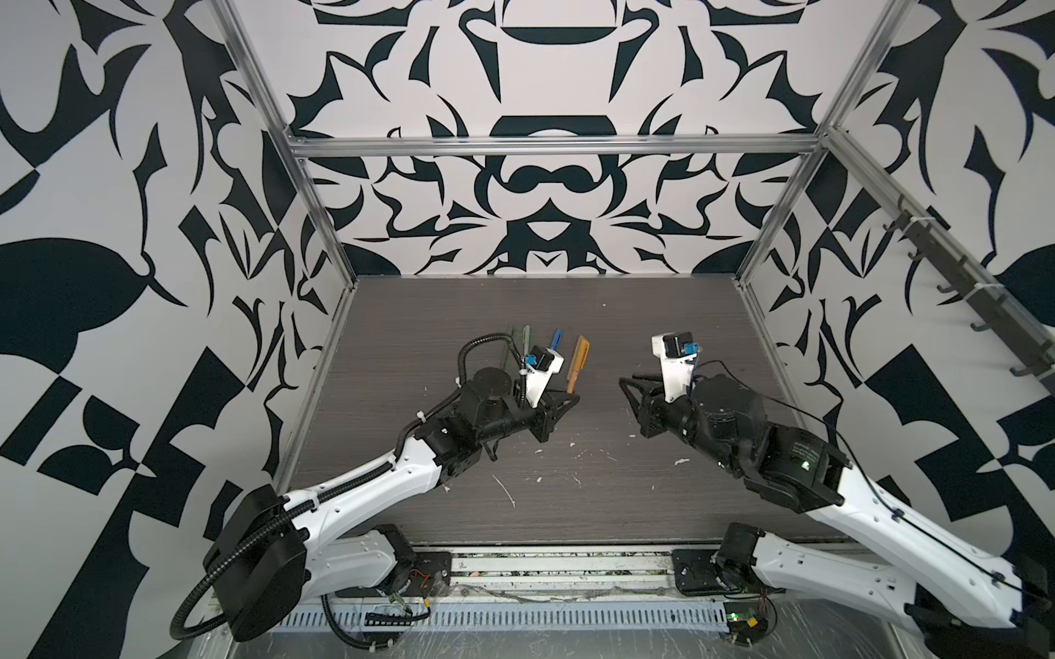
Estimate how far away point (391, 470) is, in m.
0.510
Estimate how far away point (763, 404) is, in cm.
46.0
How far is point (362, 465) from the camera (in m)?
0.504
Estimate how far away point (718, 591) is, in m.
0.730
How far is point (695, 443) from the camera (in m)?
0.530
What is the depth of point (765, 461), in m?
0.475
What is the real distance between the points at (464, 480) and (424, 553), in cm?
14.9
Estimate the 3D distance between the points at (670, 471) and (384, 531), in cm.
56.6
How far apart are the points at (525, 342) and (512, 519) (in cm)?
42.9
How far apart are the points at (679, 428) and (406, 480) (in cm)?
35.3
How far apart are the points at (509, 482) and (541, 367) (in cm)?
35.1
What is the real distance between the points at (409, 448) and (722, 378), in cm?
39.9
